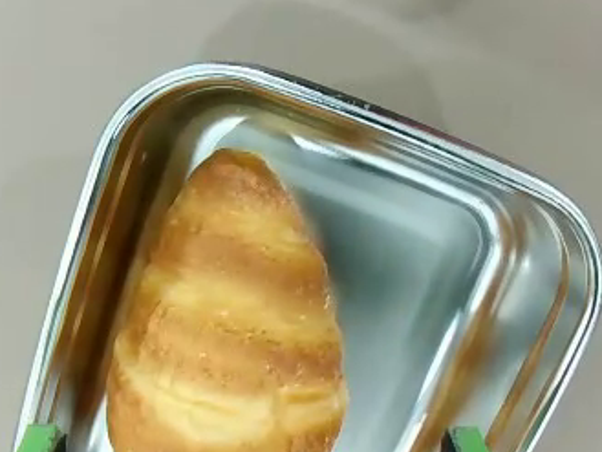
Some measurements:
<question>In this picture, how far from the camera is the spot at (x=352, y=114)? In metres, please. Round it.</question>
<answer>0.14 m.</answer>
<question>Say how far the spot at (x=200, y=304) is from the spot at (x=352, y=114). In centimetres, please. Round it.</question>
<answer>6 cm.</answer>
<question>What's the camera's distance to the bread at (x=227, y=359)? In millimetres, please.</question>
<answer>168 mm.</answer>
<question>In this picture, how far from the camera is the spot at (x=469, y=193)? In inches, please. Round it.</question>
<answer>8 in.</answer>
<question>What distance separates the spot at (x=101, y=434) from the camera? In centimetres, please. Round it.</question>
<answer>22 cm.</answer>
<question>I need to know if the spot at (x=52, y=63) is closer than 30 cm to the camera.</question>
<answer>Yes.</answer>
